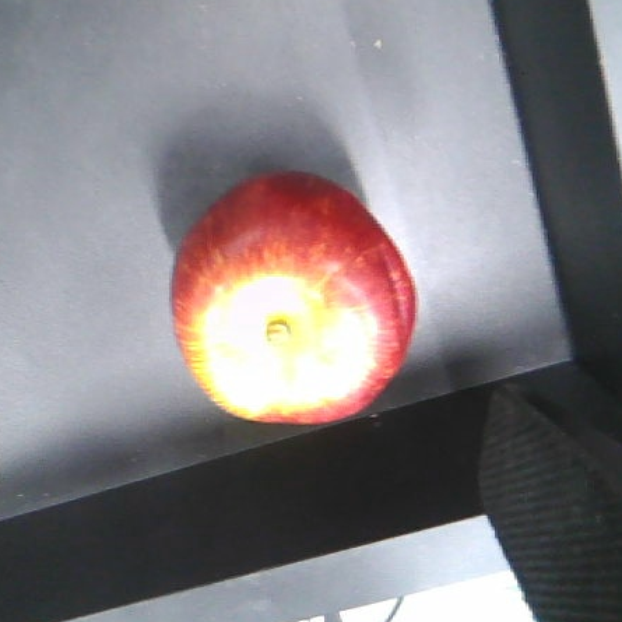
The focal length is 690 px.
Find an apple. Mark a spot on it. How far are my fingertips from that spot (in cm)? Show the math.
Where the fingertips would meet: pixel (240, 440), depth ≈ 12.0 cm
Apple: pixel (295, 290), depth ≈ 18.1 cm
Ahead = object depth - fingertip depth = 18.1 - 12.0 = 6.1 cm
Right of the fingertips ≈ 1.5 cm
Down from the fingertips ≈ -2.4 cm
Distance = √(ahead² + right² + down²) = √(6.1² + 1.5² + (-2.4)²) = 6.7 cm
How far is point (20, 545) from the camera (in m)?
0.279
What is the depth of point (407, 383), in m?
0.273
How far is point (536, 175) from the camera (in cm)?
23.9
